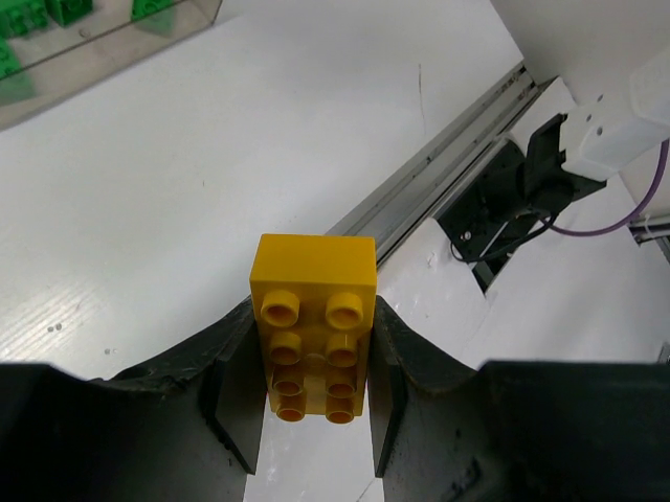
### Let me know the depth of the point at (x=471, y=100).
around 56.6 centimeters

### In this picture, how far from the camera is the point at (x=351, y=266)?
around 10.6 centimeters

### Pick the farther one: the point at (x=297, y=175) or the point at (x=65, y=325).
the point at (x=297, y=175)

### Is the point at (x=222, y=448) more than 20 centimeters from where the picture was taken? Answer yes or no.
no

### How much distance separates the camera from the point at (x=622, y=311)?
around 65.7 centimeters

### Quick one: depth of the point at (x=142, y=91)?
around 36.0 centimeters

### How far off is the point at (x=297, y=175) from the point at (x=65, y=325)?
around 24.2 centimeters

